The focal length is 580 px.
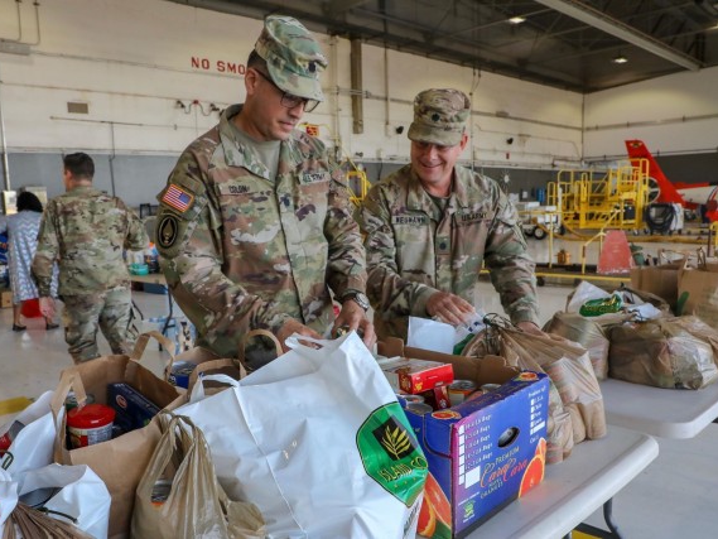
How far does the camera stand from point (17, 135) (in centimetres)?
873

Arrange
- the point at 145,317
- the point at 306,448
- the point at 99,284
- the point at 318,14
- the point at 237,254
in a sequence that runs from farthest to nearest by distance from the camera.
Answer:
the point at 318,14
the point at 145,317
the point at 99,284
the point at 237,254
the point at 306,448

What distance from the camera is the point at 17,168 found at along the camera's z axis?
8.81 m

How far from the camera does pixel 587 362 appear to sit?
4.36ft

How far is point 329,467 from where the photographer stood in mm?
811

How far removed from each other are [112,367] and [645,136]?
69.8 ft

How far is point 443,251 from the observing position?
2238 mm

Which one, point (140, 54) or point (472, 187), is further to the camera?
point (140, 54)

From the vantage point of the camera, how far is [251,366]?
149 cm

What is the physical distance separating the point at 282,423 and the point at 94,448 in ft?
0.84

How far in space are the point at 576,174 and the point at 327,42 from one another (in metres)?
12.3

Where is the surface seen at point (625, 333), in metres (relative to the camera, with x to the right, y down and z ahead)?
(0.83, 0.20, 1.78)

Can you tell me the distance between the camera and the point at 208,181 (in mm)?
1615

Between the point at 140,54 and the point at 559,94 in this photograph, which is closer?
the point at 140,54

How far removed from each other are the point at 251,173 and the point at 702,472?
2599 millimetres

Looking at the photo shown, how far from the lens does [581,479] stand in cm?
110

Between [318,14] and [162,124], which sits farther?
[318,14]

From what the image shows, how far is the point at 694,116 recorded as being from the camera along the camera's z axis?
1827cm

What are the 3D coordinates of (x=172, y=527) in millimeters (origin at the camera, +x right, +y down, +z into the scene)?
(-239, 330, 743)

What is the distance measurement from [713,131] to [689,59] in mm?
2659

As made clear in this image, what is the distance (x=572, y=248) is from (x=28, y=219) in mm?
11125

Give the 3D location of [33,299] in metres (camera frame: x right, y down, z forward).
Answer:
(-3.67, 0.34, 6.57)

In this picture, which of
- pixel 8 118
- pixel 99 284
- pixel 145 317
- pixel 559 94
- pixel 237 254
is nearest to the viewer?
pixel 237 254
